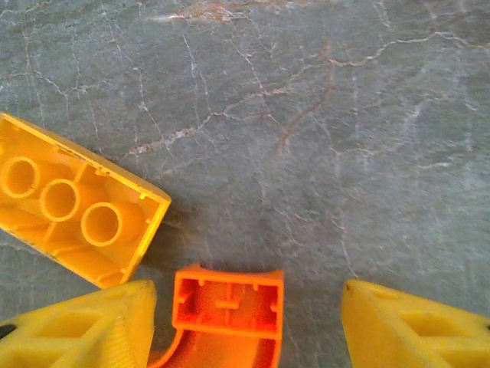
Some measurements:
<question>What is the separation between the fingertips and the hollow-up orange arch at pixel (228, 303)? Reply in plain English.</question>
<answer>It measures 10 mm.</answer>
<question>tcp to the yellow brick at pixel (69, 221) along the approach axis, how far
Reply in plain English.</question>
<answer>11 mm in the pointing direction.</answer>
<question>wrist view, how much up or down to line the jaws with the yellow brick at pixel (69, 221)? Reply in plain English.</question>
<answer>I'd say 19 mm up.</answer>
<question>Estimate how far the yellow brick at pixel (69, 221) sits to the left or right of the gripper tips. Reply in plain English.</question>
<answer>It comes to 57 mm to the left.</answer>
